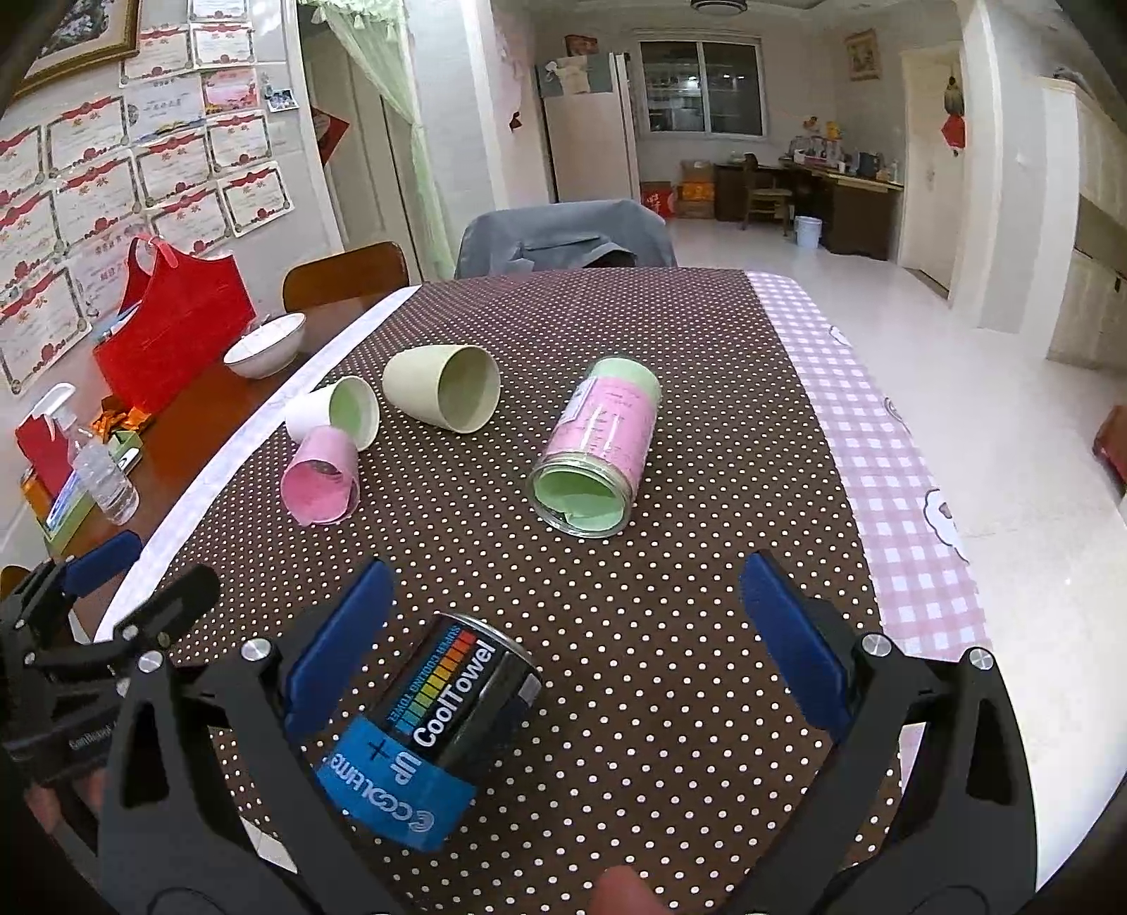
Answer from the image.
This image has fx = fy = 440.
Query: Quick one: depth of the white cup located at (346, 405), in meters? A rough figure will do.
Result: ~0.39 m.
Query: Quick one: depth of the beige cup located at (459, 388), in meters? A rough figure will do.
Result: ~0.40 m.
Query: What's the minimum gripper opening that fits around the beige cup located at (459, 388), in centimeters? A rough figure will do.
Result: ~7 cm.
